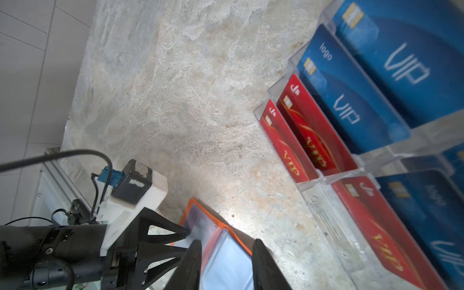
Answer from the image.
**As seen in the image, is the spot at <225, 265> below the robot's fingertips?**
Yes.

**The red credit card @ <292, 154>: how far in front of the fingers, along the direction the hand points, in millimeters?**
91 millimeters.

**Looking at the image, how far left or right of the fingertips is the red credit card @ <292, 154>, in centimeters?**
Right by 7.4 centimeters.

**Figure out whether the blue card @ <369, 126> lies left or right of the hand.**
Right.

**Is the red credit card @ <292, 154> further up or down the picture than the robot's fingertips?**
Up.

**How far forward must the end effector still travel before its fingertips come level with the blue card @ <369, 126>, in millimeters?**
43 millimeters.

